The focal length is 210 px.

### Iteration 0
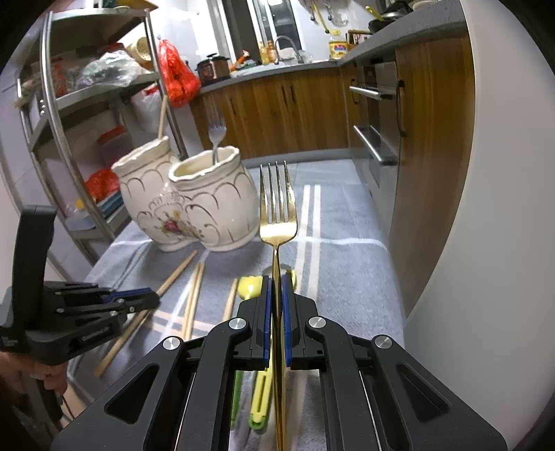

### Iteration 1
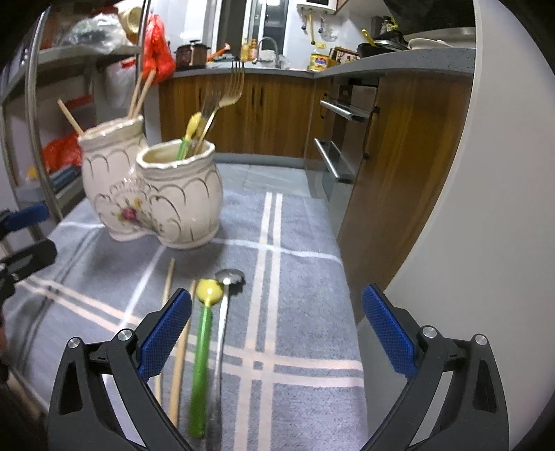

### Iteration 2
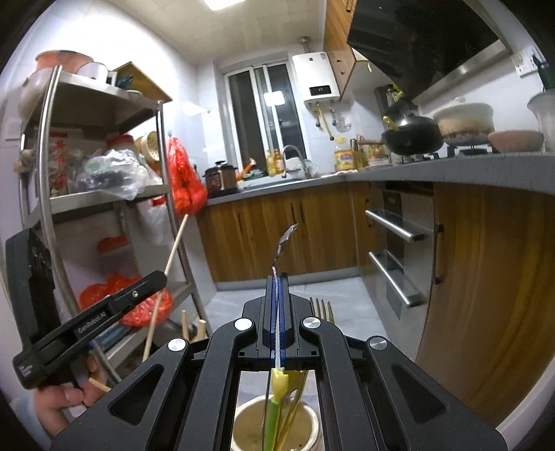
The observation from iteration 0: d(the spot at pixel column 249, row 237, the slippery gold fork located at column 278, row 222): 88 mm

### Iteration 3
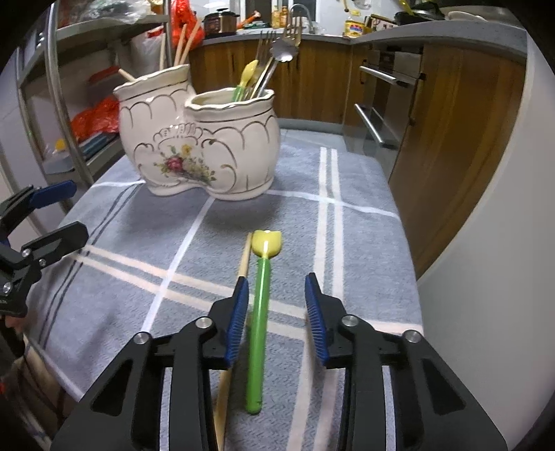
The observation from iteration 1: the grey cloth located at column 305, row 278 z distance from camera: 201 mm
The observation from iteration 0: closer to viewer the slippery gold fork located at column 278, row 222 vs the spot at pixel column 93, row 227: The slippery gold fork located at column 278, row 222
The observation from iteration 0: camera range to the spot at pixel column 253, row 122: 1494 mm
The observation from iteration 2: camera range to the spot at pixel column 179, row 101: 1490 mm
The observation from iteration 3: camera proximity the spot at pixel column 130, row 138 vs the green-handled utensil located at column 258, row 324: The green-handled utensil located at column 258, row 324
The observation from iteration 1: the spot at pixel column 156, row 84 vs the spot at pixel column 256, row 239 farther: The spot at pixel column 156, row 84
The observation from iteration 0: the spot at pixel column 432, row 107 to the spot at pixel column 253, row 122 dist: 1451 mm
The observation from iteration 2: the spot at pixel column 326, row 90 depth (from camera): 1629 mm
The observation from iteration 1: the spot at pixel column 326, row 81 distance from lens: 967 mm
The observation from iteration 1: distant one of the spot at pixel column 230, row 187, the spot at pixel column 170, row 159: The spot at pixel column 230, row 187
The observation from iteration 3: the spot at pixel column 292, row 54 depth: 158 mm
